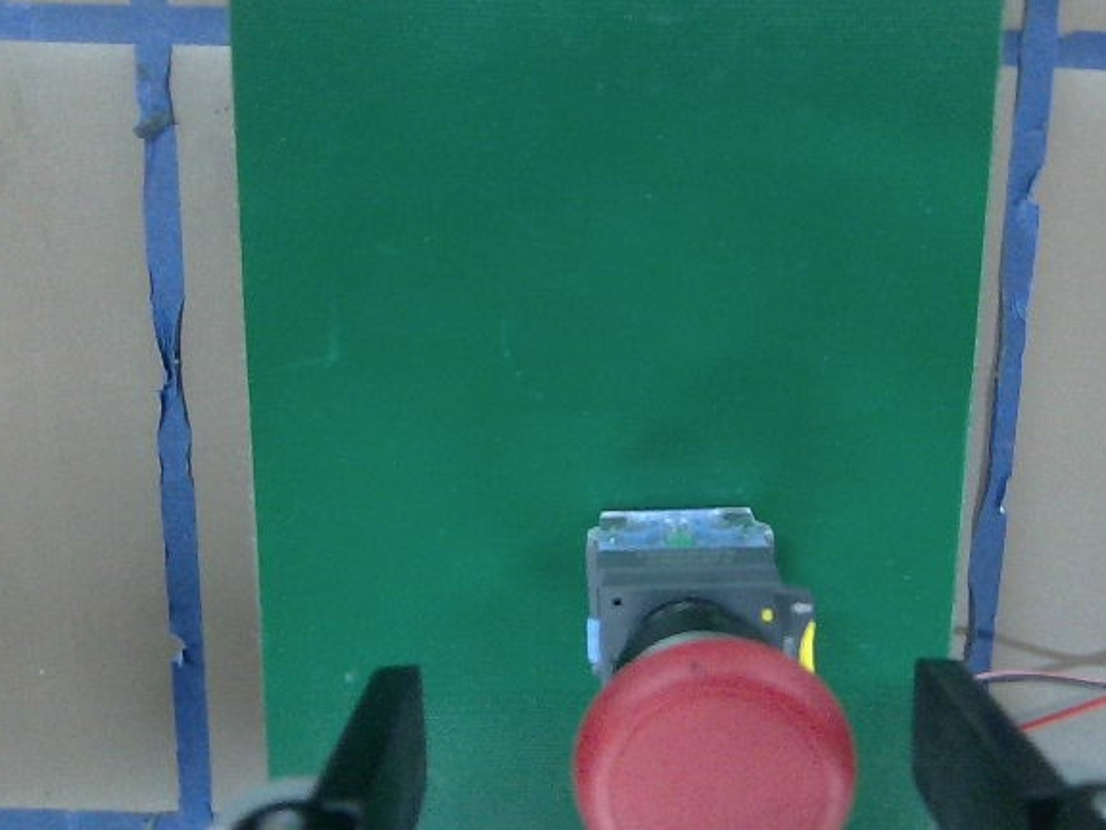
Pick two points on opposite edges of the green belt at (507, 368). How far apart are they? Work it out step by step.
True size ≈ 14.8 cm
Endpoints: (250, 368), (972, 368)
Apparent size = 972 - 250 = 722 px
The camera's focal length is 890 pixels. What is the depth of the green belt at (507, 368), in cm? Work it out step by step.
Depth = focal length × true size / apparent size = 890 × 14.8 / 722 = 18.2 cm
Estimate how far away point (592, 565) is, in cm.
18.4
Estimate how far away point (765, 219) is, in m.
0.18
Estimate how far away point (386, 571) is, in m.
0.19
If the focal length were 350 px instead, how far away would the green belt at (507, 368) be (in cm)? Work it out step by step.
Depth = focal length × true size / apparent size = 350 × 14.8 / 722 = 7.2 cm
